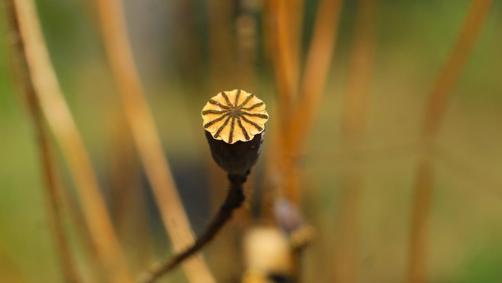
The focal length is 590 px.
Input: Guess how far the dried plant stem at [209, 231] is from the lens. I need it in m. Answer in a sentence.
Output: That's 0.118 meters.
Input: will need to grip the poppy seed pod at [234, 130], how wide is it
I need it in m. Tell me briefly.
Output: The poppy seed pod at [234, 130]: about 0.010 meters.
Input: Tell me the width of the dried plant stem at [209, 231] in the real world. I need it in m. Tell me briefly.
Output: Just about 0.002 meters.
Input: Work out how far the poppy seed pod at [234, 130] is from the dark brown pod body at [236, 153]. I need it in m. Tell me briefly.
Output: Around 0.004 meters.
